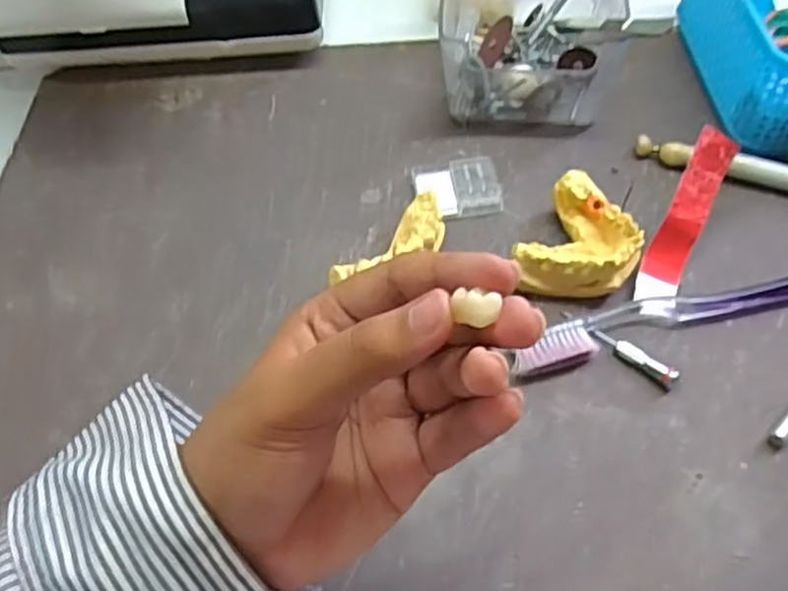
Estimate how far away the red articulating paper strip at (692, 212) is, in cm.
35.2
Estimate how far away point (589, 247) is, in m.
0.340
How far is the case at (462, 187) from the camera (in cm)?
39.0
